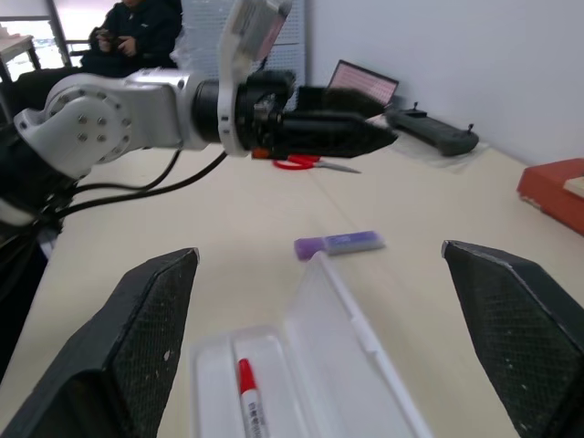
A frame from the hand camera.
Could you estimate how far point (88, 156) is from the camera?
(A) 267 millimeters (B) 129 millimeters
-> A
please estimate depth for point (365, 130)
(A) 120 millimeters (B) 56 millimeters (C) 546 millimeters (D) 255 millimeters
-> D
Need to know how much deeper point (400, 100) is than point (171, 280).
(A) 1854 millimeters (B) 3720 millimeters (C) 7463 millimeters (D) 924 millimeters
-> D
Of point (464, 172) and point (474, 253), which is a longer way from the camera?
(A) point (464, 172) (B) point (474, 253)
-> A
Along the viewing direction, how far away is point (568, 298)?
(A) 65 millimeters (B) 36 millimeters (C) 119 millimeters
-> A
